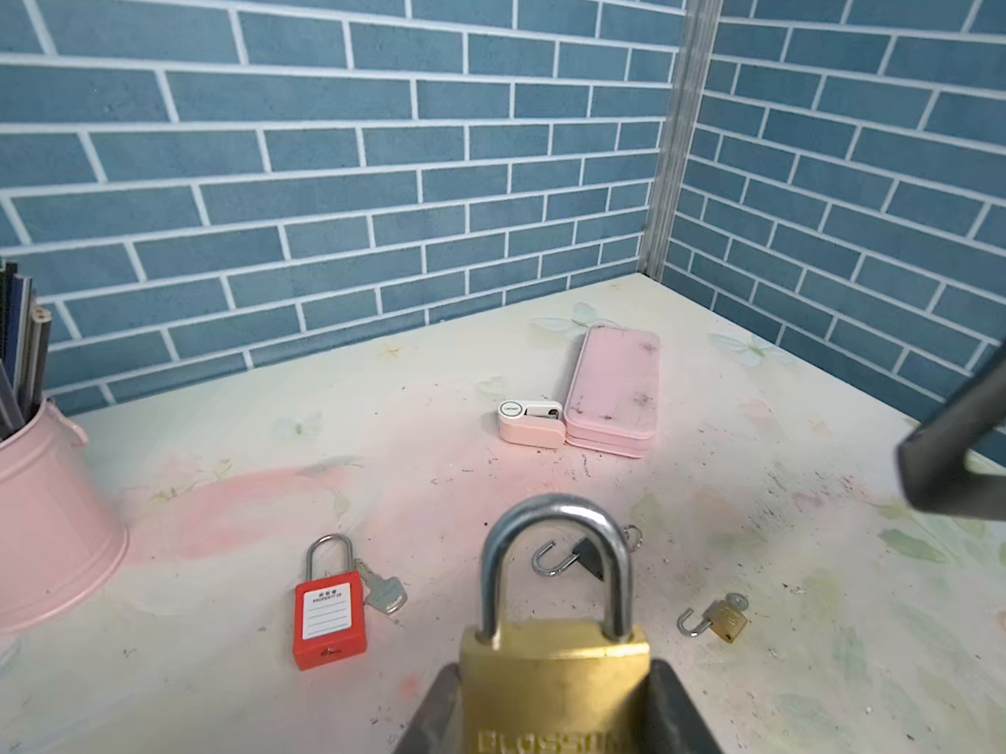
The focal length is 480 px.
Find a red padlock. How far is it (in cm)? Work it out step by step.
Location: (329, 611)
Endpoints: (296, 603), (363, 598)
Span in the image = √((363 − 296)² + (603 − 598)²) = 67 px
Physical span ≈ 4.1 cm
Distance = focal length × physical span / span in the image = 480 × 4.1 / 67 = 29.4 cm
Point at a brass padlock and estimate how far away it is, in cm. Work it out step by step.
Location: (552, 677)
Endpoints: (461, 641), (646, 641)
Span in the image = 646 − 461 = 185 px
Physical span ≈ 3.4 cm
Distance = focal length × physical span / span in the image = 480 × 3.4 / 185 = 8.8 cm
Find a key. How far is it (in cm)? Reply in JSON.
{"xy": [386, 596], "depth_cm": 33.2}
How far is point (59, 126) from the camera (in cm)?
37.4
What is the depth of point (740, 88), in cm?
67.7
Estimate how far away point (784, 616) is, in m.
0.349
